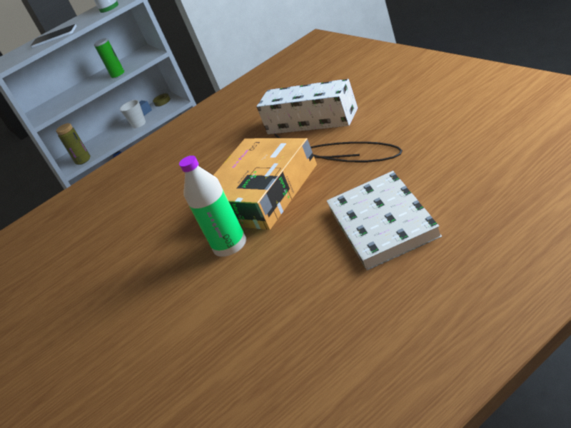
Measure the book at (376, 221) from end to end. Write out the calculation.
Real size: about 13.5 cm
Edges: (346, 235), (419, 202)
Size in the image = sqrt((419 - 346)^2 + (235 - 202)^2) = 80 px
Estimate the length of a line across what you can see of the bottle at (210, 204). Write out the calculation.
Real size: about 6.2 cm
Edges: (193, 213), (225, 197)
Size in the image = sqrt((225 - 193)^2 + (213 - 197)^2) = 36 px
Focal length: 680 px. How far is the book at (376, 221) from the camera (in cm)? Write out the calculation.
Distance from the camera = focal length * real size / size in the image = 680 * 13.5 / 80 = 114.8 cm
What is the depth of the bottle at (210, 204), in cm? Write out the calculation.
Distance from the camera = focal length * real size / size in the image = 680 * 6.2 / 36 = 117.1 cm
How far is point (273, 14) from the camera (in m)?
2.524
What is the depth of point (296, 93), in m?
1.494
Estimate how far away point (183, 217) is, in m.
1.397
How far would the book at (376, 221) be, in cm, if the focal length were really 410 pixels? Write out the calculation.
Distance from the camera = focal length * real size / size in the image = 410 * 13.5 / 80 = 69.2 cm
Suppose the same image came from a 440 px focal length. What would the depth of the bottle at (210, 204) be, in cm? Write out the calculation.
Distance from the camera = focal length * real size / size in the image = 440 * 6.2 / 36 = 75.8 cm
